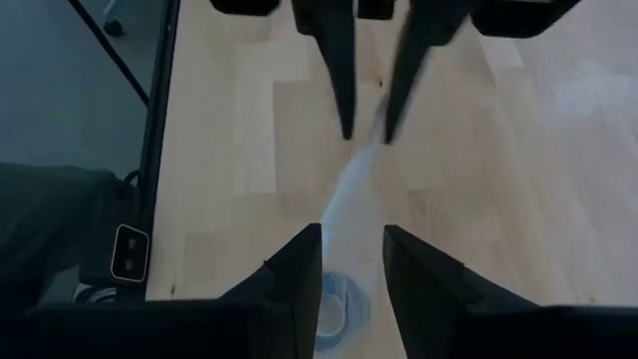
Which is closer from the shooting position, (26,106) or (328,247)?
(328,247)

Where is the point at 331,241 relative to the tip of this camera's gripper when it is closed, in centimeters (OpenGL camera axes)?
(-0.1, -3.8, -19.2)

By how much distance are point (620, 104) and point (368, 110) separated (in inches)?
11.35

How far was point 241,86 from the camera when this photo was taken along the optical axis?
0.370 m

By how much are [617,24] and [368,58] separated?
12.95 inches

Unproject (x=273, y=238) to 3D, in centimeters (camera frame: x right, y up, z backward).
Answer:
(-4.4, -5.4, -30.2)

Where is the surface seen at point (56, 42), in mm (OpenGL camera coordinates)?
(-1141, 597, -1377)

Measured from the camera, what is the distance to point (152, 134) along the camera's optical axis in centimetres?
34.3

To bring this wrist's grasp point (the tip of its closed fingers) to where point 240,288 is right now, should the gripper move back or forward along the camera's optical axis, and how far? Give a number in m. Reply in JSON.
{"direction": "back", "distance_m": 0.046}

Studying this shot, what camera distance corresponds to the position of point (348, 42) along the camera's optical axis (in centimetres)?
14.3

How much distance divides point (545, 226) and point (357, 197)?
0.183m

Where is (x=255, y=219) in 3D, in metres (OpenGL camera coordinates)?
(-0.062, -0.037, -0.309)

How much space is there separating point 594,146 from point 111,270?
1.553 ft

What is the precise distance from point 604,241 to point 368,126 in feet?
0.825

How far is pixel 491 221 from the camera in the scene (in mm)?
310

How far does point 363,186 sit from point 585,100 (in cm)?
28.2

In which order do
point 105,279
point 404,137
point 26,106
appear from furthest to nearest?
point 26,106 → point 404,137 → point 105,279

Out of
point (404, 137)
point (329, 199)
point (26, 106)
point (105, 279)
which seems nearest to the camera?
point (105, 279)

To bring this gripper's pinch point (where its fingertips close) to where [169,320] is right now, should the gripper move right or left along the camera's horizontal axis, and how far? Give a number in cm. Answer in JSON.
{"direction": "left", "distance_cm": 2.7}

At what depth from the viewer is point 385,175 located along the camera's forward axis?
328 millimetres

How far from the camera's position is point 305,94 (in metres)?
0.366

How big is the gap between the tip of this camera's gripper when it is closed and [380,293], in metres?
0.197

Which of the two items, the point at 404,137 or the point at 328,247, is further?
the point at 404,137

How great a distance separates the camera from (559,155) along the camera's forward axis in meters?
0.338

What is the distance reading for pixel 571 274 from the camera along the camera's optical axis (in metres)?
0.291

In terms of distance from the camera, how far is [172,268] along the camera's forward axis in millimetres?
290

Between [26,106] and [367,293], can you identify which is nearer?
[367,293]
